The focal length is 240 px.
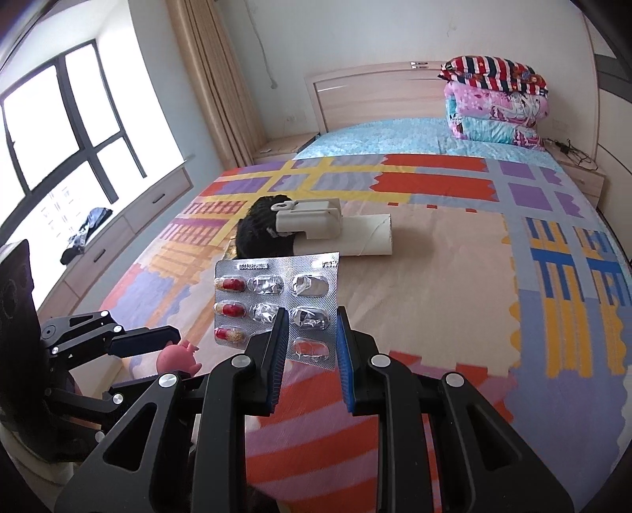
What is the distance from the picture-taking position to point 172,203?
1.429 meters

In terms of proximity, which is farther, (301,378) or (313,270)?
(301,378)

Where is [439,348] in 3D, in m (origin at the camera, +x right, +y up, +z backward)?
(0.093, -0.067, -0.155)

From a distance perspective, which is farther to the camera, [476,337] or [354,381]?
[476,337]

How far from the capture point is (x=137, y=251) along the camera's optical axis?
4.039ft

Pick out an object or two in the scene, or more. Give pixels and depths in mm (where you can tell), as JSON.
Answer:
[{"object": "pill pack", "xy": [277, 302]}, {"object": "patchwork bed", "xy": [435, 251], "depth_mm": 221}]

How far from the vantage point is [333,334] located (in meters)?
0.118

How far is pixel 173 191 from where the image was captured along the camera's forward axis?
56.23 inches

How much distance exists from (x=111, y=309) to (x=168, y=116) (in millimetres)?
1547

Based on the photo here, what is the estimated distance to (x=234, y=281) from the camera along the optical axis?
14.4 cm

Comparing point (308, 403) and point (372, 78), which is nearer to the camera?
point (308, 403)

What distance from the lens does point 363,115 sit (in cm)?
163.0

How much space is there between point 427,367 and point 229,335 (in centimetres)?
13.8

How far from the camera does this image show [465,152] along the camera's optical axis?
0.930 m

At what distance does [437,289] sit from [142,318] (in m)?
0.362

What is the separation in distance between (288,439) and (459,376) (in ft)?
0.434

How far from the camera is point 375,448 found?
0.118m

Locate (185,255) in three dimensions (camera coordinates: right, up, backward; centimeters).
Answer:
(-20.6, 0.6, -34.9)
